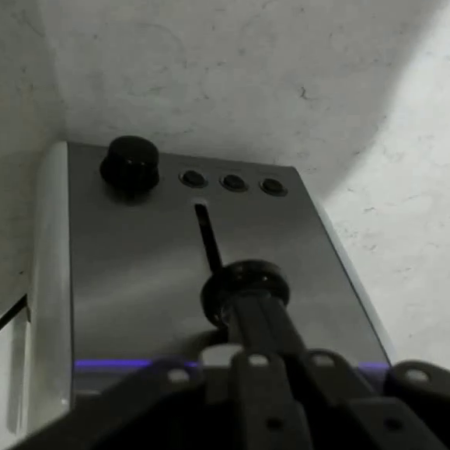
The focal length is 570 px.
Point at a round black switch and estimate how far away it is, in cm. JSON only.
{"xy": [127, 169], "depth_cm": 25.8}
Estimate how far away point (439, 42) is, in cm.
30.8
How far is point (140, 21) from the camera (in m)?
0.28
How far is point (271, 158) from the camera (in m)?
0.35
